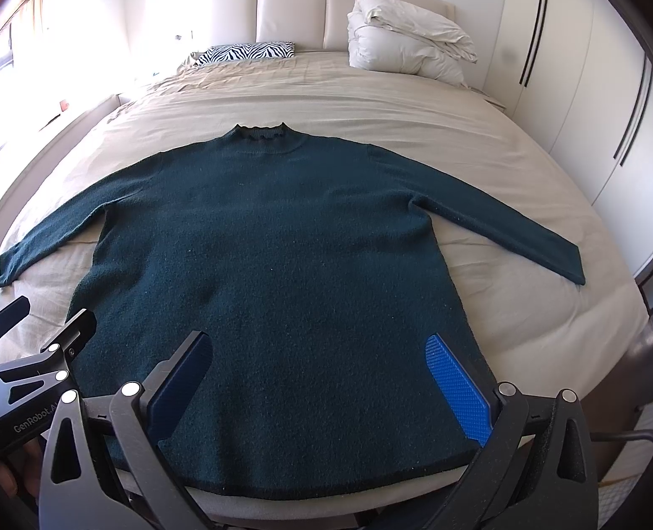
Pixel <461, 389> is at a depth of 7.8 cm.
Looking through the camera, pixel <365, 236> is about 32.2 cm away.
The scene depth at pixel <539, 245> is 35.1 cm.
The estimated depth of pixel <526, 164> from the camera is 54.6 cm.
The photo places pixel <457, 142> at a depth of 54.7 cm.
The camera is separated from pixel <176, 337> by 22.8 cm.
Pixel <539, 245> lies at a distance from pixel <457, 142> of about 33.9 cm.
